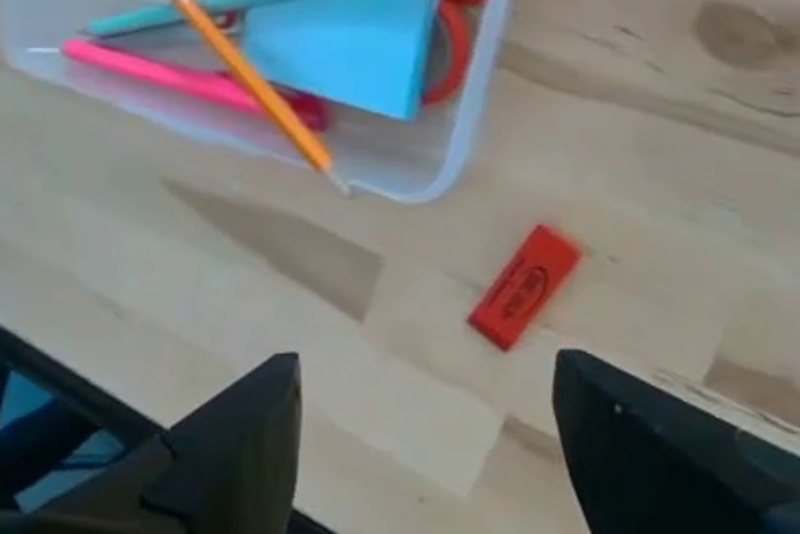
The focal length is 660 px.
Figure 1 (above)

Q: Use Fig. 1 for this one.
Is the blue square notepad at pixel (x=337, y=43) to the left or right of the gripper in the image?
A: left
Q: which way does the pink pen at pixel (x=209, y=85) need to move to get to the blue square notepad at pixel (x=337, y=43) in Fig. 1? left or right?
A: right
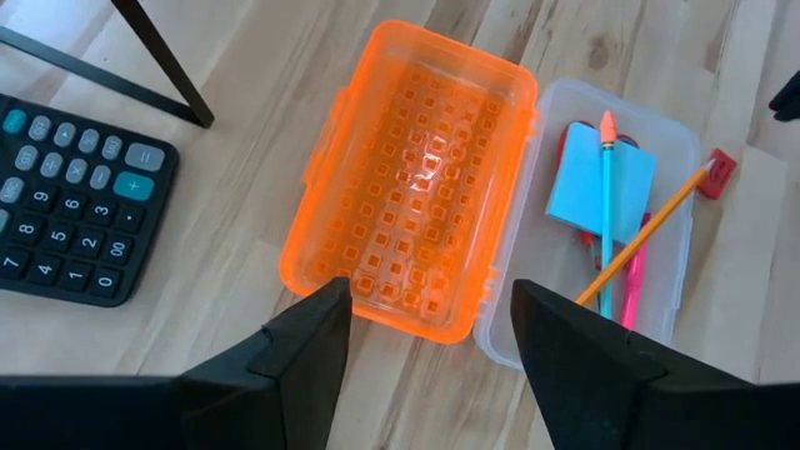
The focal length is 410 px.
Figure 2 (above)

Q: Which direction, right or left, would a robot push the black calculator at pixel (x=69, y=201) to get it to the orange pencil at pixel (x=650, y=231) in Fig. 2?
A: right
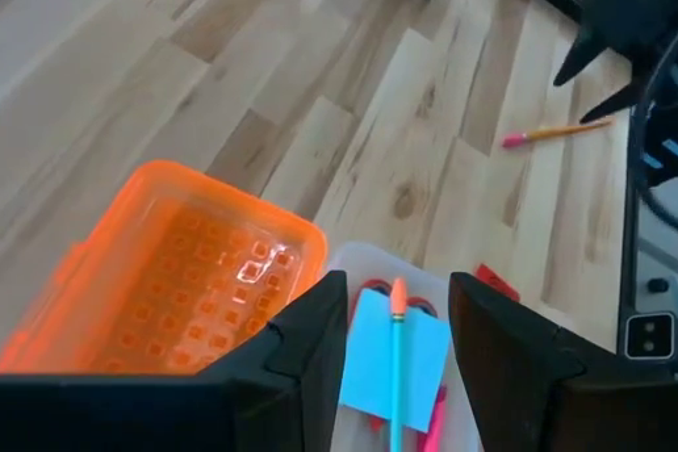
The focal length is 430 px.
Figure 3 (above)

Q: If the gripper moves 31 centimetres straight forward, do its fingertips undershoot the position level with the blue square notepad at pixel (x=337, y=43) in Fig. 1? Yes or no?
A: no
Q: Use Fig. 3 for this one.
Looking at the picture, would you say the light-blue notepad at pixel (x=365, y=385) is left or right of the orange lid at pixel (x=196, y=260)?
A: right
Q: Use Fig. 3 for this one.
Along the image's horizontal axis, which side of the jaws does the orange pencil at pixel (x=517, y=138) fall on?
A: right
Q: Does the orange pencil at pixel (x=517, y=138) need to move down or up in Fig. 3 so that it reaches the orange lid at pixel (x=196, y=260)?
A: down
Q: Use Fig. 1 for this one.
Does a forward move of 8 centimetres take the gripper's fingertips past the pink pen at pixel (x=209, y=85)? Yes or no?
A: no
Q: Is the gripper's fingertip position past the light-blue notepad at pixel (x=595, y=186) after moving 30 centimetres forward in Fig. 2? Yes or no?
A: yes
